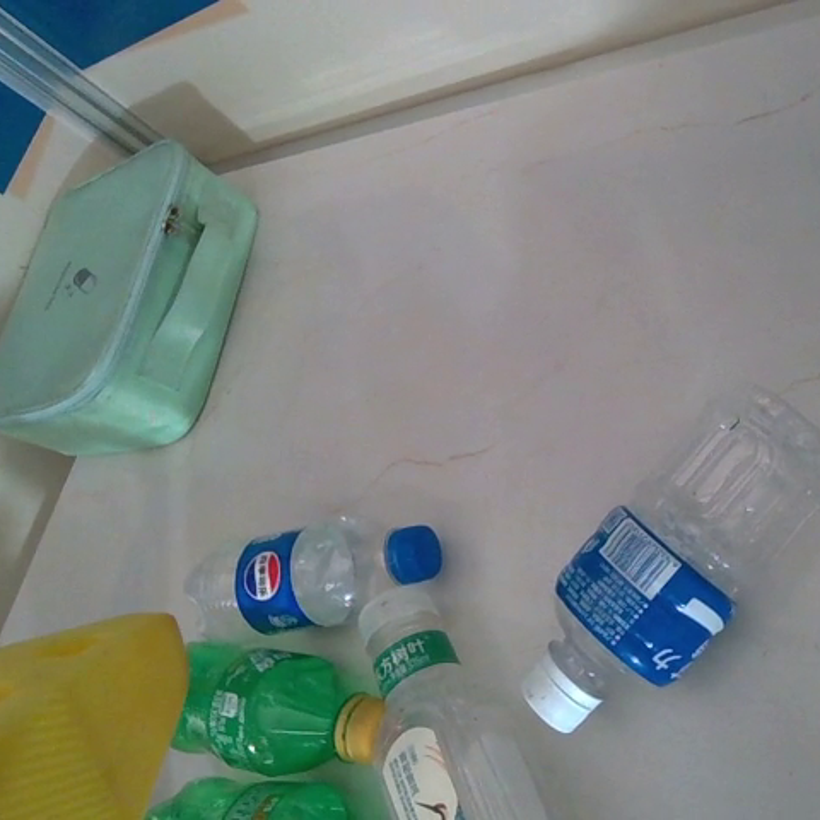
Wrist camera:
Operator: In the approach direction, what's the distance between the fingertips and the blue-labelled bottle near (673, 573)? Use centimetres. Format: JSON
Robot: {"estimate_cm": 12.9}
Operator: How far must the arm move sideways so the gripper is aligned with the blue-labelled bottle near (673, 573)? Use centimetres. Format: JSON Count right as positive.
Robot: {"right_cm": 6.0}
